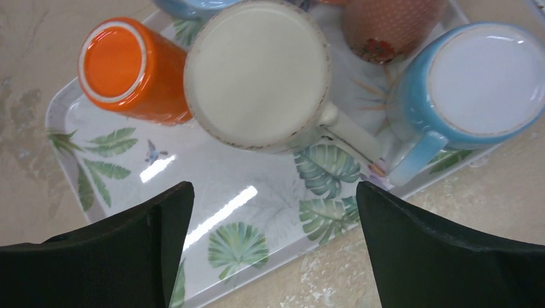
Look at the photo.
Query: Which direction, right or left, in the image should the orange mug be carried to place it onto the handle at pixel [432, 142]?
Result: Right.
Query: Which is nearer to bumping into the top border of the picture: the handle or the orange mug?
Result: The orange mug.
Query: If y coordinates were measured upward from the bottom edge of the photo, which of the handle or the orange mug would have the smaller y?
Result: The handle.
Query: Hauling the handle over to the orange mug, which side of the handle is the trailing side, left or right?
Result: Right.
